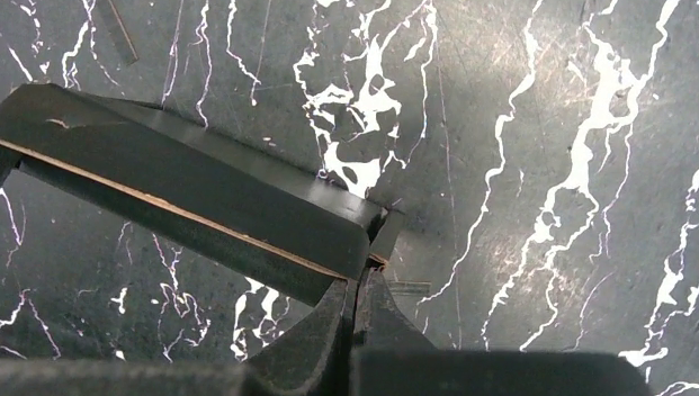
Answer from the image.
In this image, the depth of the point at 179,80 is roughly 239 millimetres.
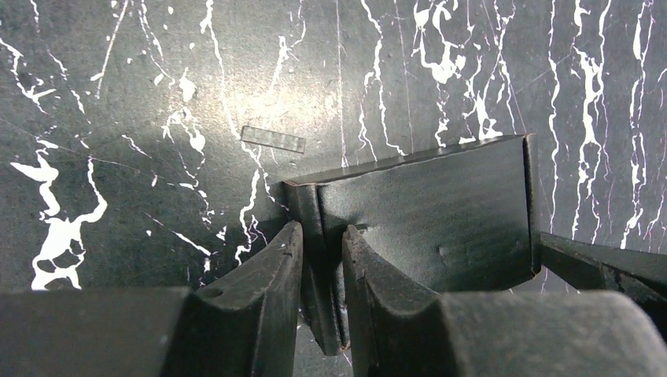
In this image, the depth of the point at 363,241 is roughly 122 millimetres.
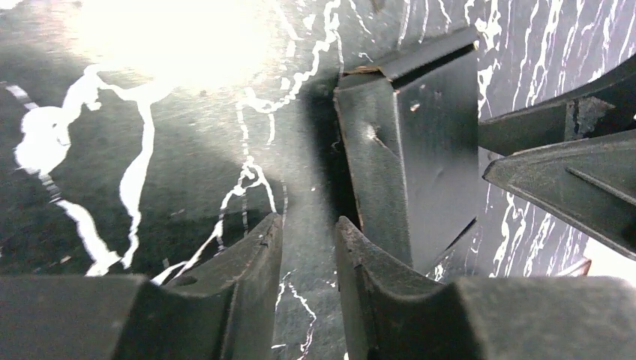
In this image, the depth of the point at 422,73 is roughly 148 millimetres.
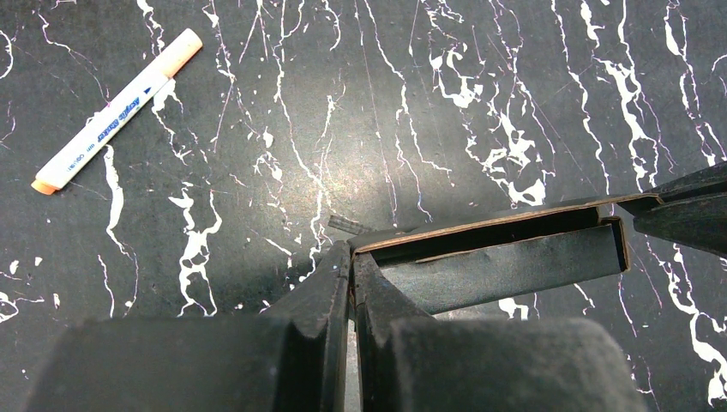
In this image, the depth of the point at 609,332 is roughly 255 millimetres.
